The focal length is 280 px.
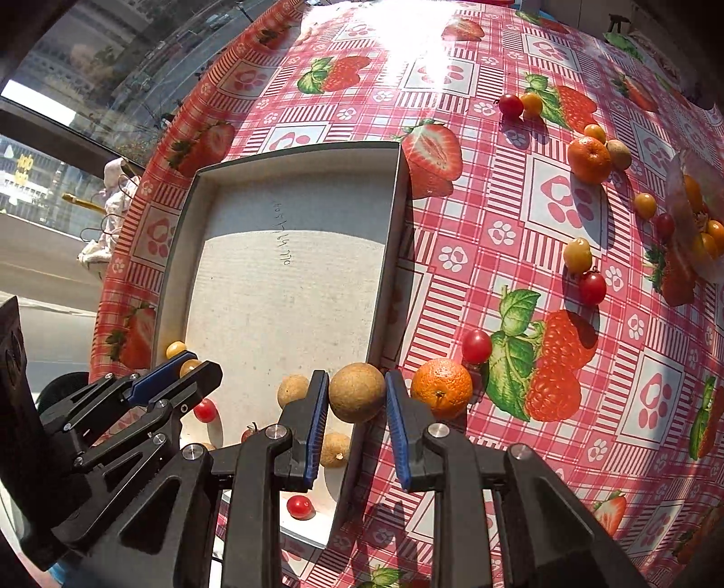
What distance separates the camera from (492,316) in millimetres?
163

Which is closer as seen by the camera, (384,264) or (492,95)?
(384,264)

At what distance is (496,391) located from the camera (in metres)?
0.156

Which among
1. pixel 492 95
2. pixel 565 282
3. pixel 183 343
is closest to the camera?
pixel 565 282

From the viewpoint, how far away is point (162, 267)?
0.260 m

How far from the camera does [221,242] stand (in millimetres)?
236

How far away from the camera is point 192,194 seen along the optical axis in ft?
0.744

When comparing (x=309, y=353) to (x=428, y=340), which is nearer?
(x=428, y=340)

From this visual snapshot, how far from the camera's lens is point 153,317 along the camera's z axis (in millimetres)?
259

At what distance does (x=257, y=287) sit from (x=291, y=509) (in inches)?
7.11

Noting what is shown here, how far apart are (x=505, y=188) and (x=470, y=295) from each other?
87 mm

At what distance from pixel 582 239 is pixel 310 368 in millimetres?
207

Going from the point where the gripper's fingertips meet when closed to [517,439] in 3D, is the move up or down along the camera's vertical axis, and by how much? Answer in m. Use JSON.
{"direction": "down", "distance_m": 0.050}

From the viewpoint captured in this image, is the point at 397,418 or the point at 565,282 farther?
the point at 565,282

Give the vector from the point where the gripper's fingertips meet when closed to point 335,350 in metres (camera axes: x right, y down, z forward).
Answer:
(-0.014, -0.008, 0.060)

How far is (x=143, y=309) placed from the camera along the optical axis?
25.6 cm

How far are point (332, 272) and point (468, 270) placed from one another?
94 millimetres

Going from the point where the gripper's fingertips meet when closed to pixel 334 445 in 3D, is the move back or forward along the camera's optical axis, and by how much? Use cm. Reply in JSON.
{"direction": "forward", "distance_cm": 3.2}

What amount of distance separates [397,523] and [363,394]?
0.465ft

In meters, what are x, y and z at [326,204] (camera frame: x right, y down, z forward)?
(-0.023, -0.081, 0.204)

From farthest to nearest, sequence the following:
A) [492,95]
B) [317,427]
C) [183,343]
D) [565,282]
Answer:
[183,343]
[492,95]
[565,282]
[317,427]

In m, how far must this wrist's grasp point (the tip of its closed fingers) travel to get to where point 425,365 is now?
0.047

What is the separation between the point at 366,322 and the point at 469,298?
0.070m

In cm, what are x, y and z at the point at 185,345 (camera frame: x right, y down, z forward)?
(-16.5, 3.6, 23.4)

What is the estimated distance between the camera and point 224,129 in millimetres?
262

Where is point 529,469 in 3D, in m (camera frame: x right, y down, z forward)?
(0.049, 0.045, 0.057)

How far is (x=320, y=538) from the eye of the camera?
152 mm
